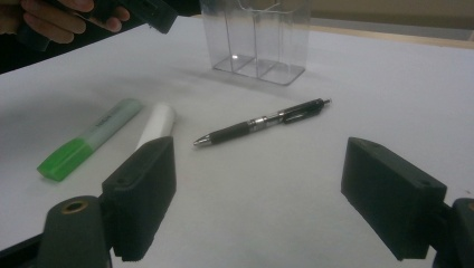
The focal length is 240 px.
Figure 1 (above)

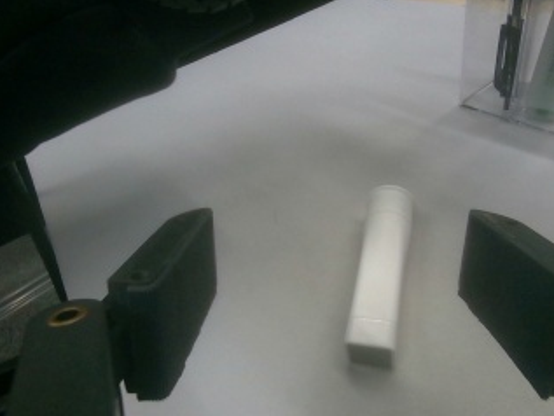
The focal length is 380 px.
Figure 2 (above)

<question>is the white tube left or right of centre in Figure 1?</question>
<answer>Left.</answer>
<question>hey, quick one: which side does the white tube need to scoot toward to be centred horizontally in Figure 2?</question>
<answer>Left.</answer>
